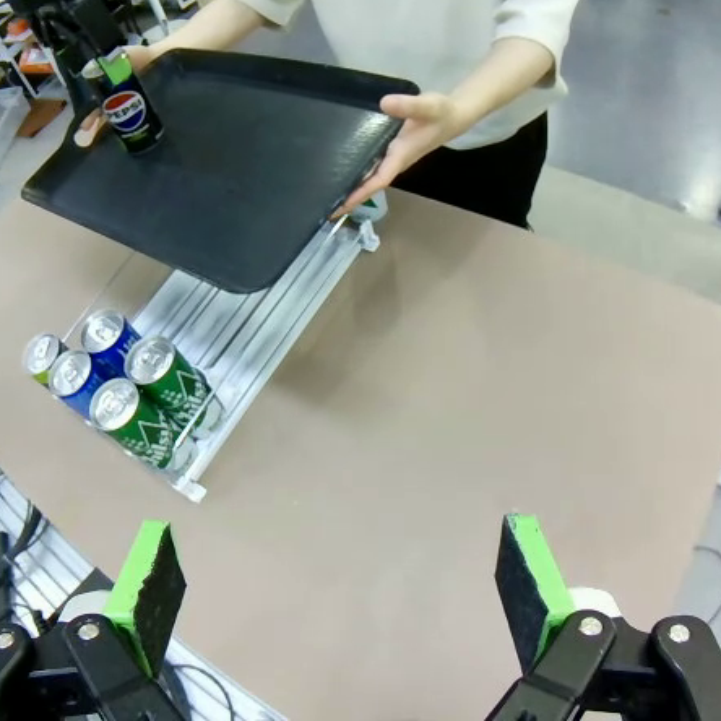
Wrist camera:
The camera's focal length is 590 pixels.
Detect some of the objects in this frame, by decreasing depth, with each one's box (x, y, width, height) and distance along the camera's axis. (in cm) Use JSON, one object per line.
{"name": "green soda can", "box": [349, 192, 39, 30], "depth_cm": 71.6}
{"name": "silver metal rack", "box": [132, 219, 246, 283], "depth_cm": 67.7}
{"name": "green soda can", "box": [23, 333, 45, 53], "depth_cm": 57.2}
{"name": "blue soda can", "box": [81, 310, 59, 70], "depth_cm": 54.2}
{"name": "blue soda can", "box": [49, 351, 55, 70], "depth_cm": 52.4}
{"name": "green soda can", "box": [125, 336, 97, 101], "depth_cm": 51.0}
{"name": "green soda can", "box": [89, 378, 106, 93], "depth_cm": 49.4}

